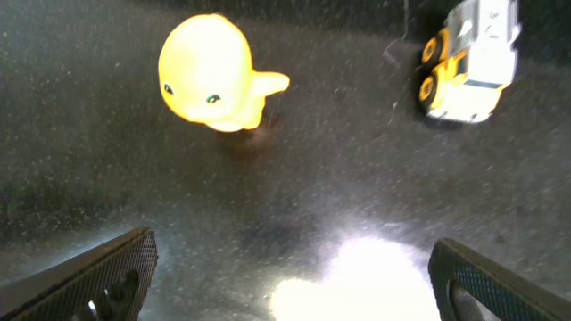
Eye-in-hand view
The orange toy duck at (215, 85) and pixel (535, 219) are 328mm apart.
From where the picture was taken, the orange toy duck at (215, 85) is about 175mm away.
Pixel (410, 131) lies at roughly 298mm from the camera.
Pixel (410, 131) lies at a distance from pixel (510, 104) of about 111mm.
